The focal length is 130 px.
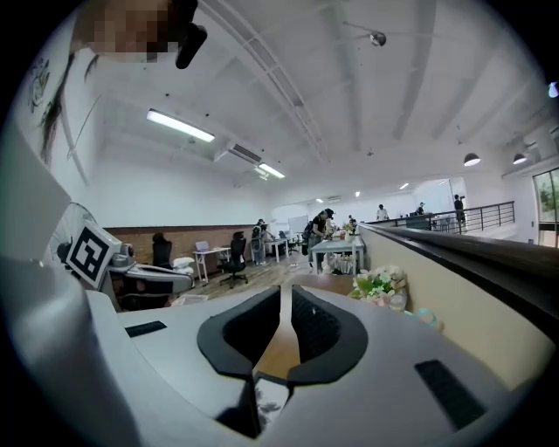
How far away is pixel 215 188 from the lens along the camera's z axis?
3.97 metres

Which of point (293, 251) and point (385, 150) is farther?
point (293, 251)

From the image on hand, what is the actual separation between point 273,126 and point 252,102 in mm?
879

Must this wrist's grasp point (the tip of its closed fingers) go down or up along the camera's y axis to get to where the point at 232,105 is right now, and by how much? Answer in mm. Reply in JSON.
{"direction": "up", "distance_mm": 2465}

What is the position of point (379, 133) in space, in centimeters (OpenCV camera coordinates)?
(306.2, -283.2, 321.4)

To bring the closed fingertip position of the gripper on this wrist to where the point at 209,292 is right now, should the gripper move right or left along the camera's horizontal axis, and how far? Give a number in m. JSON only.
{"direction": "left", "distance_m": 1.578}

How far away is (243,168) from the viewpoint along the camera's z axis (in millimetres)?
3790

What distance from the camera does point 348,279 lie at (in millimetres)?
748

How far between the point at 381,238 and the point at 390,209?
16.275ft

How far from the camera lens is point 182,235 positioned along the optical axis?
294.3 centimetres

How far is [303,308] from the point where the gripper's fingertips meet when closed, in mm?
33

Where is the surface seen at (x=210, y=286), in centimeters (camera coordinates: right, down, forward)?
(-173.3, 155.9, 268.2)

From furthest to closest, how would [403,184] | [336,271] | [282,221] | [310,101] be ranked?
[282,221], [403,184], [310,101], [336,271]

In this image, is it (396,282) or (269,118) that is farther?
(269,118)

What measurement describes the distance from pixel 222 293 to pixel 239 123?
3863mm

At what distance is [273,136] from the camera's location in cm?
334.2

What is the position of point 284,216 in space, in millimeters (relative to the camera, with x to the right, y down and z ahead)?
(-1, -236, 6393)

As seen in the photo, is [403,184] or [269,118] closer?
[269,118]

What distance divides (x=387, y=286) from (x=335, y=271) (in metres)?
1.41

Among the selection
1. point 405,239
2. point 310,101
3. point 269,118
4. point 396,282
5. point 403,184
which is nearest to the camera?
point 396,282

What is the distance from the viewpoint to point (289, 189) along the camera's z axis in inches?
233.07

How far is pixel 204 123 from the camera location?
2246 mm

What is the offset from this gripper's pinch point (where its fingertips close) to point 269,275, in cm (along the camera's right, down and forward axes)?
(-40.0, 144.1, 332.3)

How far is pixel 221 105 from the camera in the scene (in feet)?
6.67

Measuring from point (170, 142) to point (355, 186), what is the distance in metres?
6.08

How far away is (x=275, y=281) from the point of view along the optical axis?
2956mm

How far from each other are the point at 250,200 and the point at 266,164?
201.3 centimetres
